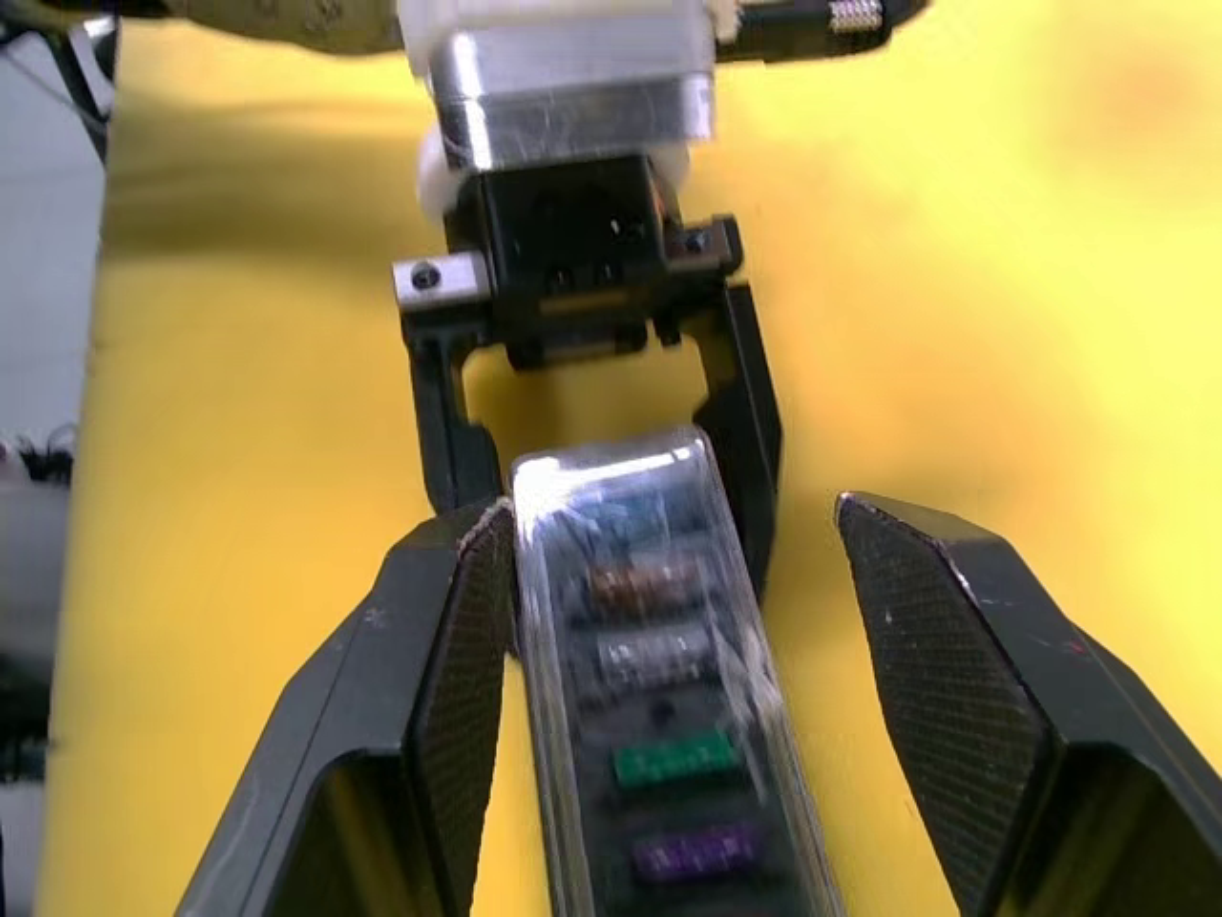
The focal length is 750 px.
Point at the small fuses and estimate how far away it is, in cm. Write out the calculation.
Pixel: (669, 755)
Edges: (615, 773), (734, 748)
Apparent size = √((734 - 615)² + (773 - 748)²) = 122 px
True size ≈ 1.9 cm
Distance from the camera = focal length · true size / apparent size = 750 · 1.9 / 122 = 11.7 cm
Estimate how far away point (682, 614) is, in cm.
13.1
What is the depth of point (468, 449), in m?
0.159
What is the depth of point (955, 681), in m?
0.071
